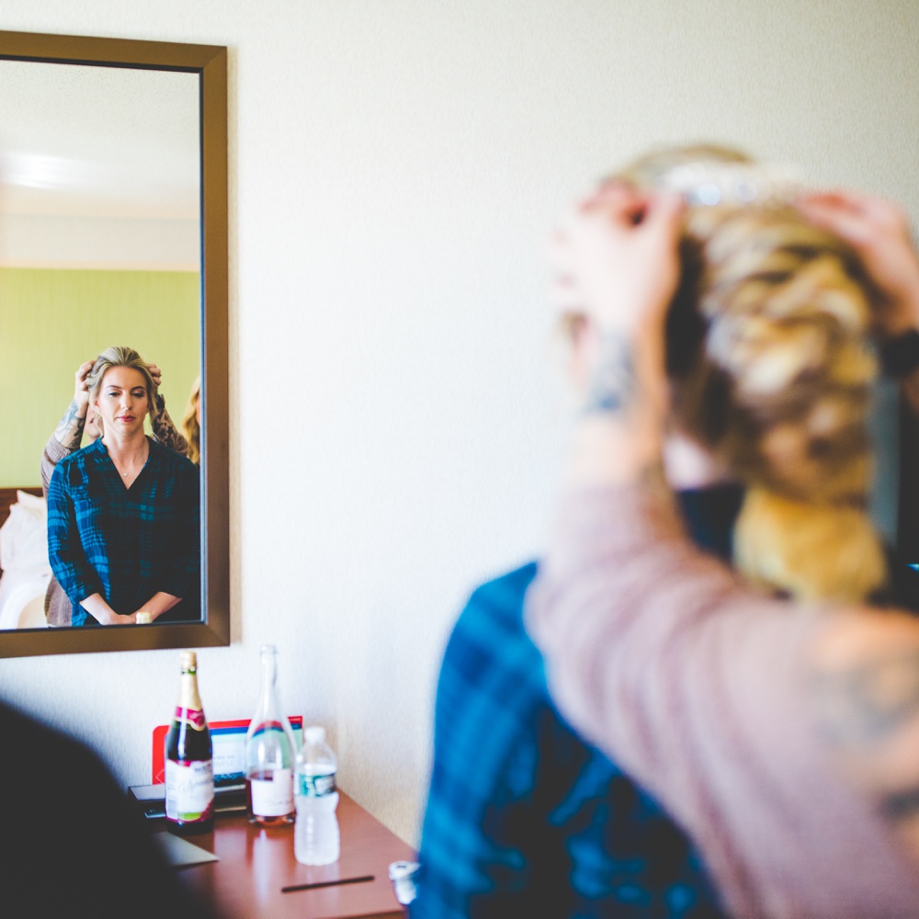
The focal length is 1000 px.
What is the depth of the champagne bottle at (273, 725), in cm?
167.2
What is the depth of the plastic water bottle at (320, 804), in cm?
154.2
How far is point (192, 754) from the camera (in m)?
1.58
